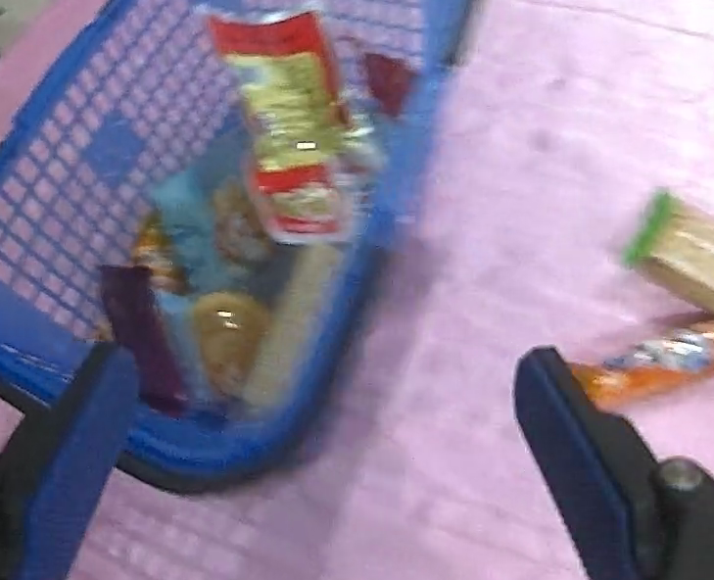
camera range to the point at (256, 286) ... 27cm
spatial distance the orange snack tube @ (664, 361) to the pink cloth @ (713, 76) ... 22cm
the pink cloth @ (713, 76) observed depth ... 34cm
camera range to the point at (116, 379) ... 11cm
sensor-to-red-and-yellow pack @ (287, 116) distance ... 28cm
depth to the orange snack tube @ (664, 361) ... 25cm
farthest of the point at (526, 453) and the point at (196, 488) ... the point at (526, 453)
